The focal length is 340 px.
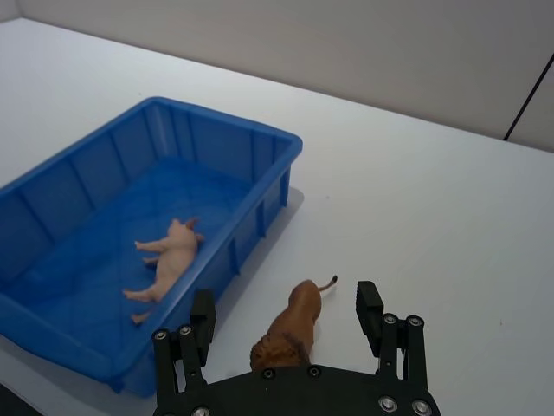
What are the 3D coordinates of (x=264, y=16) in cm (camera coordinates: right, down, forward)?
(-1.6, -28.7, 50.7)

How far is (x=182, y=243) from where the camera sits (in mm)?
277

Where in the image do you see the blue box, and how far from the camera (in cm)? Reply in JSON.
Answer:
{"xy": [286, 147], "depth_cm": 32.2}

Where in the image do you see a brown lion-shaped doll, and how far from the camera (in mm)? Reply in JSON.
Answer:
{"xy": [293, 328], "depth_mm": 201}

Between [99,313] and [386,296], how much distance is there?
0.229 meters

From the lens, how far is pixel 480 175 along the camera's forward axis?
1.312ft

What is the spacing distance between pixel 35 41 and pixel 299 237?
2.260 ft

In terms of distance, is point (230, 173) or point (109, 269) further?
point (230, 173)

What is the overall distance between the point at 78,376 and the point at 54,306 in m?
0.065

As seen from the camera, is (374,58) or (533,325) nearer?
(533,325)

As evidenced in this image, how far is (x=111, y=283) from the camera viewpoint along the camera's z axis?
0.923 ft

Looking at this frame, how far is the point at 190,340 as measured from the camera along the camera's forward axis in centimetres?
14.3

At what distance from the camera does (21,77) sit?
21.55 inches

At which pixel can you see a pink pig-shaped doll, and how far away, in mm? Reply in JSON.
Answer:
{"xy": [169, 261], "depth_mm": 265}

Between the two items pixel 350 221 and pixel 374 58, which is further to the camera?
pixel 374 58

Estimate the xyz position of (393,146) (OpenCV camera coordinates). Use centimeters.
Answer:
(15.3, -8.0, 43.8)

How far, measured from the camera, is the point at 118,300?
0.271 m

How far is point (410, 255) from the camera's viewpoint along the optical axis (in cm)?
31.3

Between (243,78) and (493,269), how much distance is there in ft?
1.482

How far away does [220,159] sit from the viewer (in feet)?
1.220
